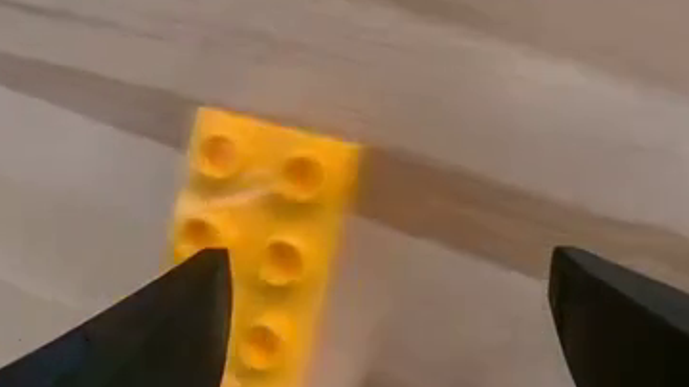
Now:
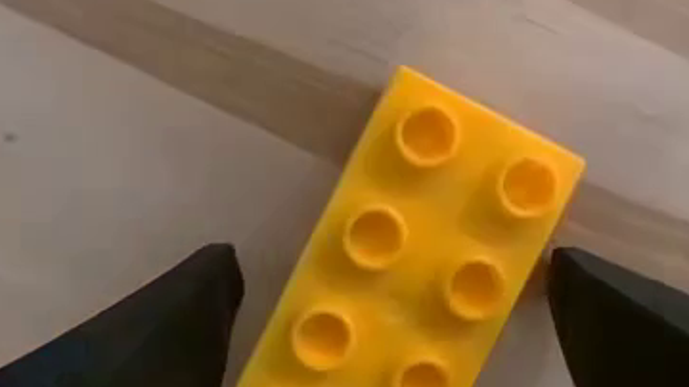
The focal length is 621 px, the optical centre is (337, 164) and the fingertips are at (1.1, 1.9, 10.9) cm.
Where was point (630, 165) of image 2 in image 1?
[600, 184]
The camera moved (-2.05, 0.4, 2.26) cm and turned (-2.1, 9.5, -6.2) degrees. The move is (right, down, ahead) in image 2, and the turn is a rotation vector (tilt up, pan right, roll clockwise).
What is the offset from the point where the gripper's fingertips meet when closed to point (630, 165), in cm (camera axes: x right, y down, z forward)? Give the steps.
In image 1: (600, 184)
Lens distortion: small
Corrected for the turn = (600, 184) rotated by (2.1, -9.5, 6.2) degrees = (483, 182)
Shift in x = 483 − 630 = -147 px
Pixels from centre = 483 − 337 = 146 px
Depth = (focal length × move right − pixels from centre × move ahead) ÷ shift = (621 × (-2.05) − 146 × 2.26) ÷ (-147) = (-1273.05 − 329.96) ÷ (-147) = -1603.01 ÷ (-147) = 10.9 cm
Right of the camera = (x − centre x) × depth ÷ focal length = (630 − 337) × 10.9 ÷ 621 = 5.1 cm
Down from the camera = (y − centre y) × depth ÷ focal length = (165 − 164) × 10.9 ÷ 621 = 0.0 cm
From the fingertips = (right, down, depth) − fingertips = (5.1, 0.0, 10.9) − (1.1, 1.9, 10.9) = (4.0, -1.9, 0.0) cm
Would closing now pinch that exact spot? maybe
